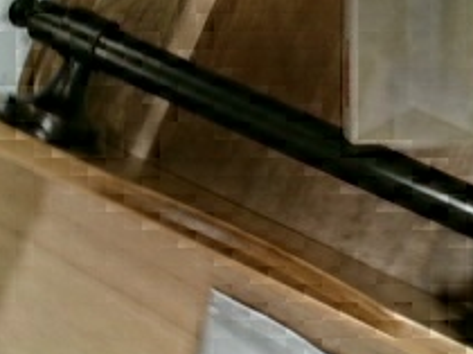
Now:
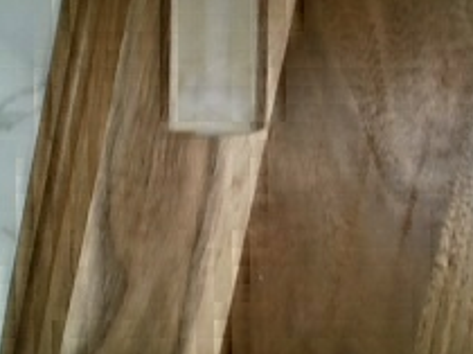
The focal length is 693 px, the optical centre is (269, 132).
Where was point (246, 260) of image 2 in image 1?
out of view
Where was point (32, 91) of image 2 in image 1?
out of view
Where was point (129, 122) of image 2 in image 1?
out of view
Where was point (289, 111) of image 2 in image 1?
out of view
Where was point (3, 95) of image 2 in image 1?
out of view
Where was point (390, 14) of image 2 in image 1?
out of view
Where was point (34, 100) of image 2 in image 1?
out of view
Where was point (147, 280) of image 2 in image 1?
out of view
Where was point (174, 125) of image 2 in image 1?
out of view
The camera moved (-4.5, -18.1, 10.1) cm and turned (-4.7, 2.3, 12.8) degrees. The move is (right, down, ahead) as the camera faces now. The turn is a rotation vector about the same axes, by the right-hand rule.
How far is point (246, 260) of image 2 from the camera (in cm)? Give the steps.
In image 1: out of view, so can't triangulate
Depth by eye ~ 27.4 cm
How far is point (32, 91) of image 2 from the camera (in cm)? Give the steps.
In image 1: out of view, so can't triangulate
Depth by eye ~ 29.5 cm
